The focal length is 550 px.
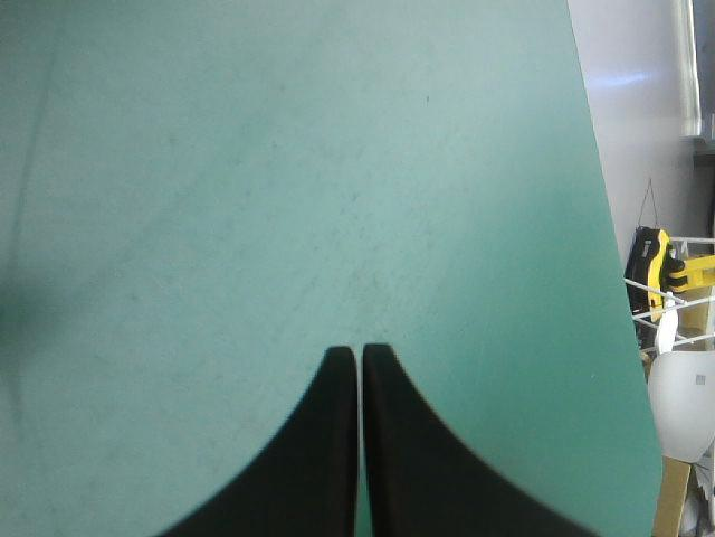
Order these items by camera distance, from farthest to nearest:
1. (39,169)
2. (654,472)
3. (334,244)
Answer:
1. (654,472)
2. (334,244)
3. (39,169)

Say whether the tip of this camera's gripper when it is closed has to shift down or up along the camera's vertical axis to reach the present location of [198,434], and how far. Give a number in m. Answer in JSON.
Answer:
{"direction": "down", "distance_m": 0.034}

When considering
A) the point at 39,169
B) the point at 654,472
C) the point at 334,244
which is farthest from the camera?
the point at 654,472

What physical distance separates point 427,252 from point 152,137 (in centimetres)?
17.7

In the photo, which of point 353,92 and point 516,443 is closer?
point 353,92

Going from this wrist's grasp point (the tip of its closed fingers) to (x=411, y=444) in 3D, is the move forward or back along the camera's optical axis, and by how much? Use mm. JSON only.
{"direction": "back", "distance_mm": 42}

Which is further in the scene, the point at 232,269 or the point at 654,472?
the point at 654,472

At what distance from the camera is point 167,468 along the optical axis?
180 mm

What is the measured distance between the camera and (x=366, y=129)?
0.847 feet

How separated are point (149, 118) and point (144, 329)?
65 mm

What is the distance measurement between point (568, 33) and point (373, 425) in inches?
19.04

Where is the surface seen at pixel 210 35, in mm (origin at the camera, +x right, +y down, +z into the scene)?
(-48, -69, 186)

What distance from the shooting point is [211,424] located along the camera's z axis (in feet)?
0.635

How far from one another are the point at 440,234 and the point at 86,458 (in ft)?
0.706

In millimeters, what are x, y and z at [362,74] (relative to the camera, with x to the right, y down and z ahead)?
(4, -76, 254)

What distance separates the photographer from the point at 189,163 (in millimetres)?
182

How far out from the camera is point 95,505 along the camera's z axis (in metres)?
0.162

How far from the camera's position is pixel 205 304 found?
7.45 inches

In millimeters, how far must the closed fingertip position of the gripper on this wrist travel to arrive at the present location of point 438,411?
223

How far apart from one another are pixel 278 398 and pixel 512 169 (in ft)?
0.851

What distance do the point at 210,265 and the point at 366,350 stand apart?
0.311 ft

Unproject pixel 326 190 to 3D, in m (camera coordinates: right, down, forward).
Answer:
(-0.011, -0.022, 0.238)

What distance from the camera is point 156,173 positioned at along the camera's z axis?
172 millimetres

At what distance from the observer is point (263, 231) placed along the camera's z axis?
0.686ft

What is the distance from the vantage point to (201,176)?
0.609 feet

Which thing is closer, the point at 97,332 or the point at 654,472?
the point at 97,332

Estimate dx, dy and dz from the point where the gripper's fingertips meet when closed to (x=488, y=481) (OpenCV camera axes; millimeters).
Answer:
(15, -2, -51)
